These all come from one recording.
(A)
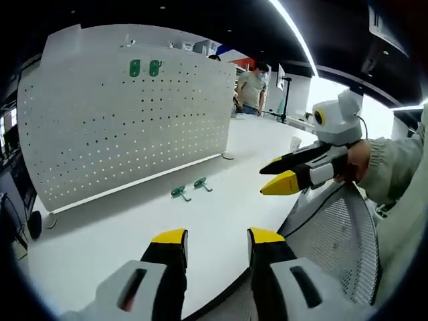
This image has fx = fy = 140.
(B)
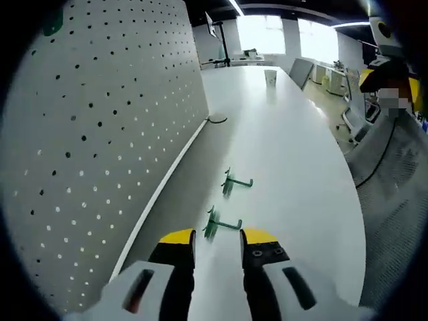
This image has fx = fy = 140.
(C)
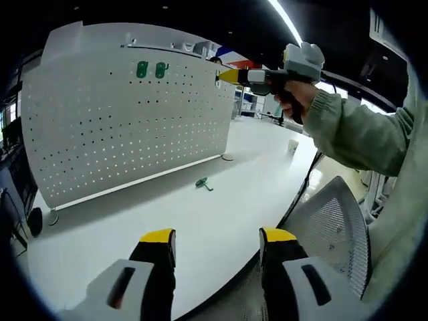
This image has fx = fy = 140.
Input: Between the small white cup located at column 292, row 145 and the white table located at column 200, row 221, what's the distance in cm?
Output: I get 74 cm.
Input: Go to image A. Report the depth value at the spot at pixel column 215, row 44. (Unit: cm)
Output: Roughly 224 cm from the viewpoint.
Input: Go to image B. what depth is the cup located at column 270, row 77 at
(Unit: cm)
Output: Close to 59 cm.
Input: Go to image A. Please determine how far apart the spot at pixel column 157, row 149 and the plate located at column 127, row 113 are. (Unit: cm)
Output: That's roughly 14 cm.
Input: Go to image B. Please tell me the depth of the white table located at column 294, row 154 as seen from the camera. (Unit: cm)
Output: I'd say 24 cm.
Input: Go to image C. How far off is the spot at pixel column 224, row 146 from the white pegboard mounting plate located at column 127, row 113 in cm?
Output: ~42 cm
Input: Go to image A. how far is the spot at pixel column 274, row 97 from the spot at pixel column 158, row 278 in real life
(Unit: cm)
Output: approx 597 cm
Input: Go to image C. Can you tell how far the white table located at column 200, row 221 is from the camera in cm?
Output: Around 29 cm.
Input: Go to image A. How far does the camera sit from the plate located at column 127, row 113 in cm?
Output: About 27 cm.
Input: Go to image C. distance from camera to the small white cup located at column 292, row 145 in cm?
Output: Looks like 79 cm.
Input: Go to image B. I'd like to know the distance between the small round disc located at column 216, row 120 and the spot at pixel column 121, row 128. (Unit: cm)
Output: Around 28 cm.
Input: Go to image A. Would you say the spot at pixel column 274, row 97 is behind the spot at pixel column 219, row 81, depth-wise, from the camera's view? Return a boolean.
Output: True
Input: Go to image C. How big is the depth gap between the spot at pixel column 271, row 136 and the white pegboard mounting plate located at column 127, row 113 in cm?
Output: 84 cm more distance.
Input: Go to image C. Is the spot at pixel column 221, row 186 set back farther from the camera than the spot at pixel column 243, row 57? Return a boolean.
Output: False
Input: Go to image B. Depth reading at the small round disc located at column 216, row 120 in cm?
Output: It's about 38 cm away.
